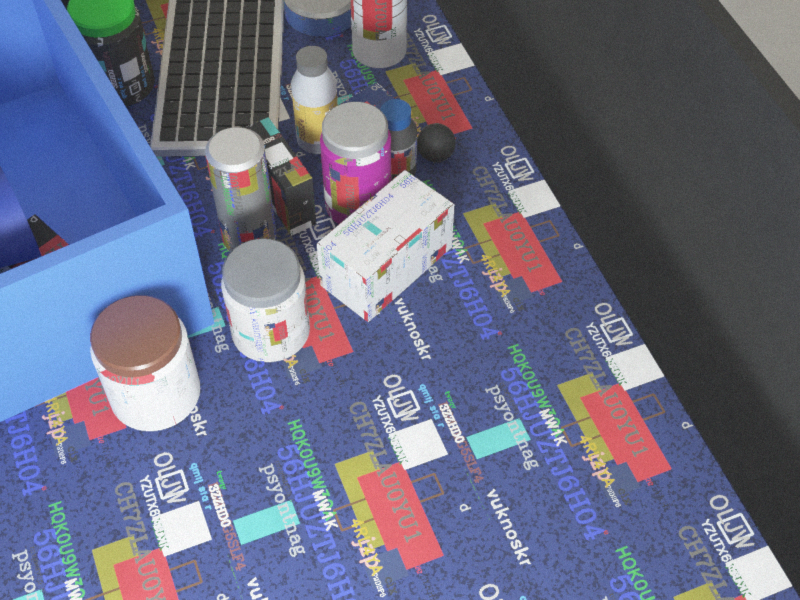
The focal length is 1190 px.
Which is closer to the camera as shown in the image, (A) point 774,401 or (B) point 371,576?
(B) point 371,576

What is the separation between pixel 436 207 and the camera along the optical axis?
110.6cm

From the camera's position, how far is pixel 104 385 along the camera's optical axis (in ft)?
3.297

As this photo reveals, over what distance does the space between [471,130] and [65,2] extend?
1.528 feet

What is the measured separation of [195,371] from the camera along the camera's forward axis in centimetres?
104.2

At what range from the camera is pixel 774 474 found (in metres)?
1.217

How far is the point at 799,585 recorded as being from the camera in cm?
124.1

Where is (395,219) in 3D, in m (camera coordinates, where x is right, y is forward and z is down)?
(-0.004, 1.098, -0.074)

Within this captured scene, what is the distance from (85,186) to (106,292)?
24.4 centimetres

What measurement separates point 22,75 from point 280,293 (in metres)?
0.448

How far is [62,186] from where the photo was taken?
1205mm

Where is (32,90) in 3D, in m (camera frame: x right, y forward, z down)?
(-0.394, 1.277, -0.225)

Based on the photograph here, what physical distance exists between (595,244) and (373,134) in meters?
0.478

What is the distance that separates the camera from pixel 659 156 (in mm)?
1240

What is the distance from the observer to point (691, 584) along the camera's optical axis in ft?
3.181

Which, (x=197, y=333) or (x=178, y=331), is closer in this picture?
(x=178, y=331)

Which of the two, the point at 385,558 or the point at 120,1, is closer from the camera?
the point at 385,558

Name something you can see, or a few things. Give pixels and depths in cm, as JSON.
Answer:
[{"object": "box", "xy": [287, 180], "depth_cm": 112.0}]
